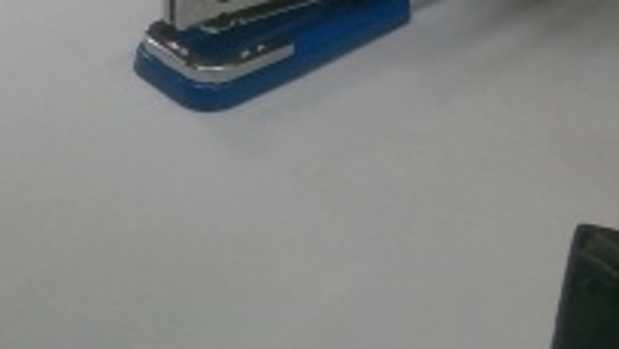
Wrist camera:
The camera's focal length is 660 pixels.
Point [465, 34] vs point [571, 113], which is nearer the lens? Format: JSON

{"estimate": "point [571, 113]"}

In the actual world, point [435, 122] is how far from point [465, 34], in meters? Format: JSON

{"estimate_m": 0.080}

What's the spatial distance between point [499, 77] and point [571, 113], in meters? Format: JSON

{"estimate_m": 0.034}

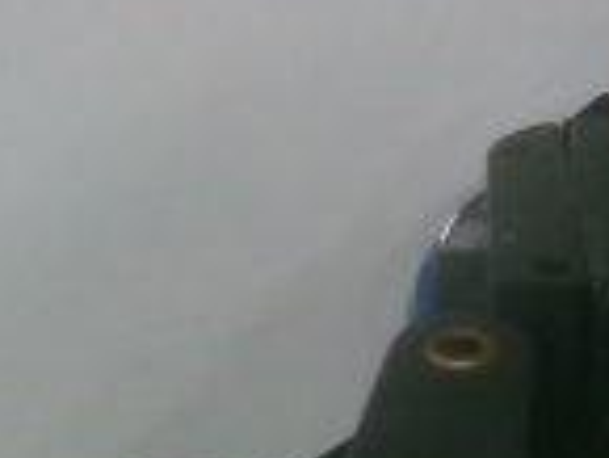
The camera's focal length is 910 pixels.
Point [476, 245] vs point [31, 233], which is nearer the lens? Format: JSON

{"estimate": "point [476, 245]"}

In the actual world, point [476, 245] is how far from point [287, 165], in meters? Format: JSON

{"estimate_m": 0.062}

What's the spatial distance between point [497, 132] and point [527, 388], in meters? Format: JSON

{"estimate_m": 0.101}

